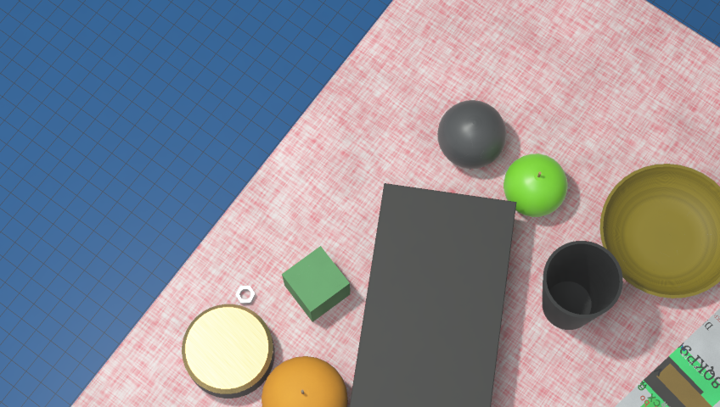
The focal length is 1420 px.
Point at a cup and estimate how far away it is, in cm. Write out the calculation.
Position in the image: (580, 284)
Opposite edges: (582, 241), (582, 325)
Apparent size = 325 − 241 = 84 px
Actual size ≈ 7.6 cm
Distance = focal length × actual size / apparent size = 1420 × 7.6 / 84 = 128.5 cm
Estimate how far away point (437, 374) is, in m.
1.288
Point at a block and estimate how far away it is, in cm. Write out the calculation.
Position in the image: (316, 283)
Opposite edges: (299, 261), (333, 306)
Apparent size = √((333 − 299)² + (306 − 261)²) = 56 px
Actual size ≈ 5.4 cm
Distance = focal length × actual size / apparent size = 1420 × 5.4 / 56 = 136.9 cm
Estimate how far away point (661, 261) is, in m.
1.371
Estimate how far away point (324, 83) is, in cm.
223.4
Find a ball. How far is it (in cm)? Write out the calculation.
Position in the image: (471, 134)
Opposite edges: (447, 110), (495, 158)
Apparent size = √((495 − 447)² + (158 − 110)²) = 68 px
Actual size ≈ 6.4 cm
Distance = focal length × actual size / apparent size = 1420 × 6.4 / 68 = 133.6 cm
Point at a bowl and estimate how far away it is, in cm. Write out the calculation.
Position in the image: (665, 230)
Opposite edges: (659, 164), (659, 296)
Apparent size = 296 − 164 = 132 px
Actual size ≈ 12.9 cm
Distance = focal length × actual size / apparent size = 1420 × 12.9 / 132 = 138.8 cm
